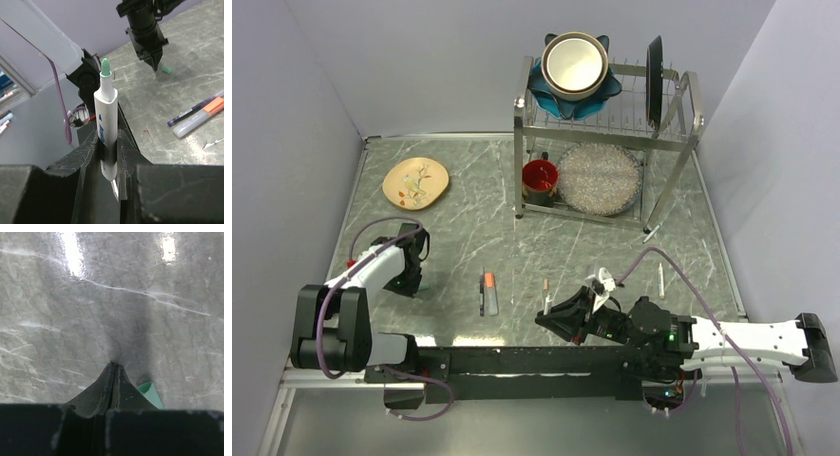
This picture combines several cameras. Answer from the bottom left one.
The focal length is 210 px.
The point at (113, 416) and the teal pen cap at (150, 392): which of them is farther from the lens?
teal pen cap at (150, 392)
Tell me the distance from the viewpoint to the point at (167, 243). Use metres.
0.117
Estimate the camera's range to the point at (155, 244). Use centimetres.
11.8
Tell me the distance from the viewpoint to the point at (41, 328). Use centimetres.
14.4
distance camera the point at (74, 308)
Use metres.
0.137
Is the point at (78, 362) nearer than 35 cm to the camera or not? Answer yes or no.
yes
